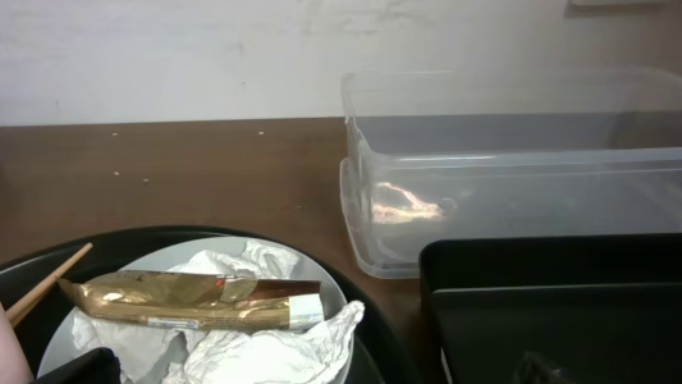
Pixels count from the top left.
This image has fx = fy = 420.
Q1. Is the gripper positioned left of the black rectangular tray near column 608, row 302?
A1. Yes

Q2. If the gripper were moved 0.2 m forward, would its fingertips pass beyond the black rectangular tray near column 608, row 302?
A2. Yes

